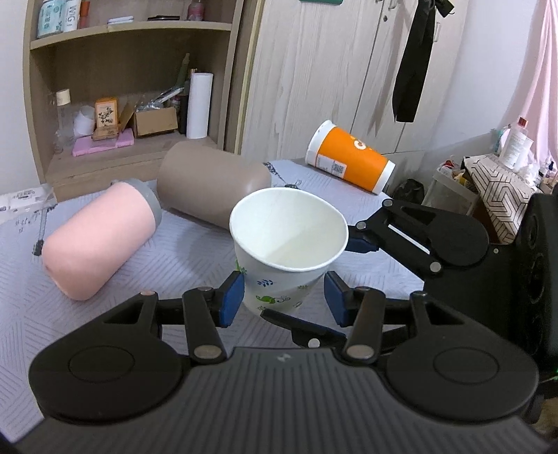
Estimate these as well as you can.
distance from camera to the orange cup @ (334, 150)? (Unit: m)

0.395 m

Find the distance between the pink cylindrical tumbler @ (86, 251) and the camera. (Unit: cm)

15.1 cm

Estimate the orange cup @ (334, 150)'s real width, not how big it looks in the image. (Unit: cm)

6.9 cm

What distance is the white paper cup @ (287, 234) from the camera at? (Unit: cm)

18.4 cm

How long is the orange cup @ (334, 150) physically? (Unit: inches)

5.4 in

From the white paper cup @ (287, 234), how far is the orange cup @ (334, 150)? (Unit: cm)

25.2 cm

